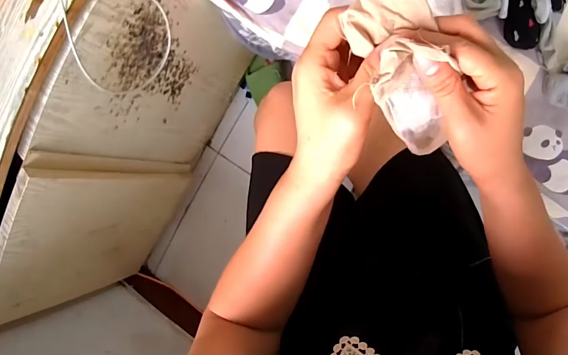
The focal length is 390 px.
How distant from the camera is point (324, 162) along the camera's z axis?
26.4cm

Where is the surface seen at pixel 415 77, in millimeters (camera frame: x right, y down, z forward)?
(86, -64, 234)

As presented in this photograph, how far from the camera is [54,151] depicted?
19.97 inches

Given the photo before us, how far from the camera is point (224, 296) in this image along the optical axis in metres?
0.364

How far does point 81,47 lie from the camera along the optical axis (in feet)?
1.487

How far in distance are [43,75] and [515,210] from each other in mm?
540

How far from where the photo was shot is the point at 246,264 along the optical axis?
34.7 centimetres

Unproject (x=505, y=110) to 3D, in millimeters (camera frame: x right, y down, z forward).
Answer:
(139, -39, 211)

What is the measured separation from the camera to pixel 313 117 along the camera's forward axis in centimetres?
25.5

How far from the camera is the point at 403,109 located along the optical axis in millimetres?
254

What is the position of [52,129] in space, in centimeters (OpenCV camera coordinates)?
(-34.0, -5.7, 48.4)

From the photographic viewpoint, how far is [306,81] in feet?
0.823

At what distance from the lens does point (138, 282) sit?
1063 millimetres

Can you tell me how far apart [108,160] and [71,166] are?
0.351ft
